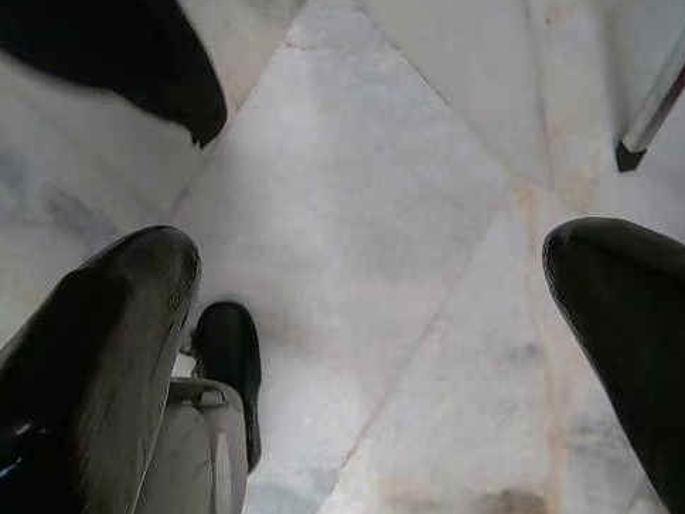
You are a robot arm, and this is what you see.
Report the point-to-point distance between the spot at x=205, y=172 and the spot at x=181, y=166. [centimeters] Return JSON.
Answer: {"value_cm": 2.8}
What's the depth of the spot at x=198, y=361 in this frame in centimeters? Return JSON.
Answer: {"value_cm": 63.1}
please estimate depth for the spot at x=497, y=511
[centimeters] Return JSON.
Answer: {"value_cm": 68.8}
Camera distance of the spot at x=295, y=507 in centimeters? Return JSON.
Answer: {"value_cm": 66.0}
